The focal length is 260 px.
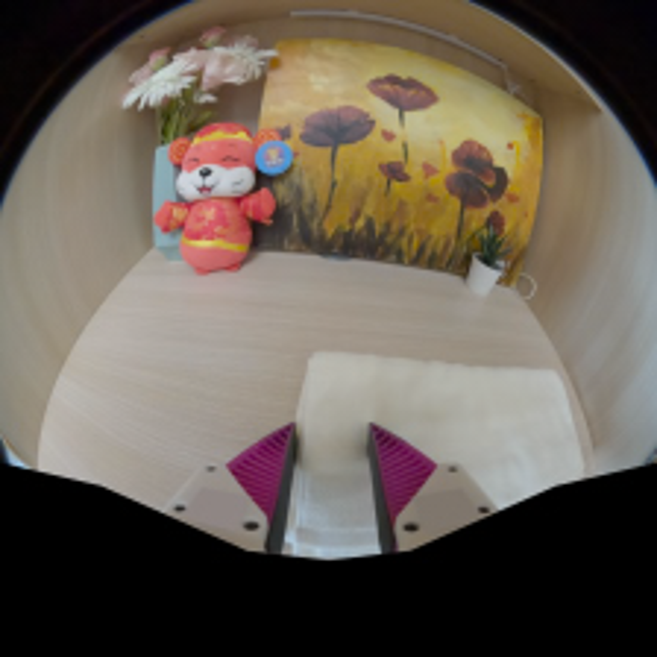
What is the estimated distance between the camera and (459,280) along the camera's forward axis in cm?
39.6

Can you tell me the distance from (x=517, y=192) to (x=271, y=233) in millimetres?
432

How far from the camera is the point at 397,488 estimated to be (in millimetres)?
89

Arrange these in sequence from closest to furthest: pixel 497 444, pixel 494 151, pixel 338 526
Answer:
pixel 338 526 < pixel 497 444 < pixel 494 151

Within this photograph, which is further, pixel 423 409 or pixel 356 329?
pixel 356 329

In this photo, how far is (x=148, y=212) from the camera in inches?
14.16

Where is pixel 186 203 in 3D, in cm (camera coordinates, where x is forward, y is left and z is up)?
(28.5, 19.8, 17.2)

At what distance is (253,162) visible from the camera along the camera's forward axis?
0.916 ft

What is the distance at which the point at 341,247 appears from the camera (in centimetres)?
38.5

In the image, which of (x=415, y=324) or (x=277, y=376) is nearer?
(x=277, y=376)

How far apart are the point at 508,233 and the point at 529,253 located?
7.6cm

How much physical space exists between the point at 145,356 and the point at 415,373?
0.283 meters

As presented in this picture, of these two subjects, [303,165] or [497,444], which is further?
[303,165]

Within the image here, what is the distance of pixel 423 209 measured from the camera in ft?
1.124

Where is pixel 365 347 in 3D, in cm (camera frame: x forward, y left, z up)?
(26.8, -3.8, -2.1)

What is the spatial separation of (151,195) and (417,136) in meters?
0.478

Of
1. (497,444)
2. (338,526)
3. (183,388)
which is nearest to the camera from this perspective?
(338,526)

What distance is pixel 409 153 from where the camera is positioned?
0.970 feet

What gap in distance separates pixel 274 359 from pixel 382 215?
26.2cm

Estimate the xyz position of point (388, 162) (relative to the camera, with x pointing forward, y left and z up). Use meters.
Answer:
(0.307, -0.086, 0.237)

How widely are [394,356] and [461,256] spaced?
0.246 metres

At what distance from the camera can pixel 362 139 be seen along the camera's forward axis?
0.945ft

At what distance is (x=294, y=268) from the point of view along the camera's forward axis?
0.367m
